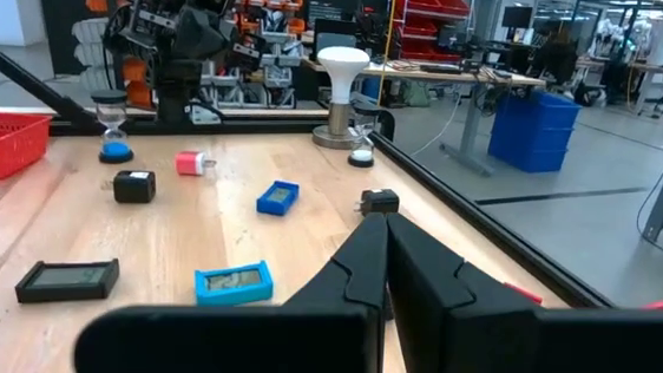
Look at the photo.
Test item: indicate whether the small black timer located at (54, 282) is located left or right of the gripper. left
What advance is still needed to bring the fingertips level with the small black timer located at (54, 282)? about 155 millimeters
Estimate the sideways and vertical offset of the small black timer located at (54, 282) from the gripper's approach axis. 244 millimeters to the left, 141 millimeters down
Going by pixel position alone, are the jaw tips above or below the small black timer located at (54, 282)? above
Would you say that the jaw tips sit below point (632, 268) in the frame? no
